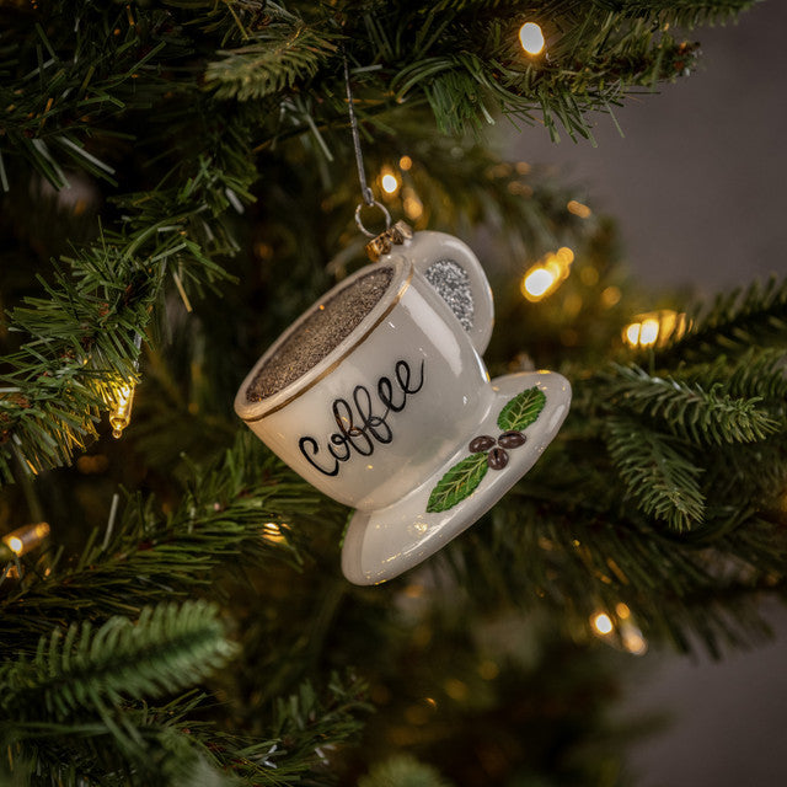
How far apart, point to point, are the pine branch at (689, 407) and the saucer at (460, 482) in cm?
roughly 6.8 cm
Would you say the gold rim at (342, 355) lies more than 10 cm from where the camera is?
yes
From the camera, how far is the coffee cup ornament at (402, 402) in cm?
23.0 cm.
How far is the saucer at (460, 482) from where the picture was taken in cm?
Its depth is about 23.2 cm.
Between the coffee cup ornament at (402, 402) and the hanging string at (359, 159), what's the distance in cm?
Somewhere around 6.5 cm.
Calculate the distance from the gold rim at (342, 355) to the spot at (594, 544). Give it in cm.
Close to 9.8 cm.
